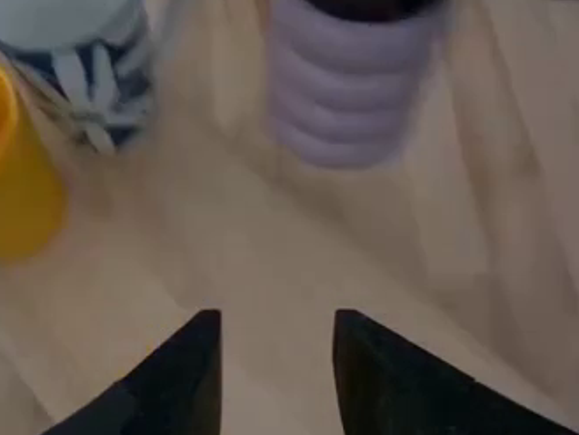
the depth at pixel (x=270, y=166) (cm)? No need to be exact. Approx. 42 cm
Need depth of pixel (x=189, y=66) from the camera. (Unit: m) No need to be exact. Approx. 0.46 m
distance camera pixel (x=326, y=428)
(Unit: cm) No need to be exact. Approx. 29 cm
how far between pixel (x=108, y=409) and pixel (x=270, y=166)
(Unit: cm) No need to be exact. Approx. 36 cm
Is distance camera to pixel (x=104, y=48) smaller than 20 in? Yes
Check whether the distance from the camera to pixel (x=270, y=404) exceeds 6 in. Yes
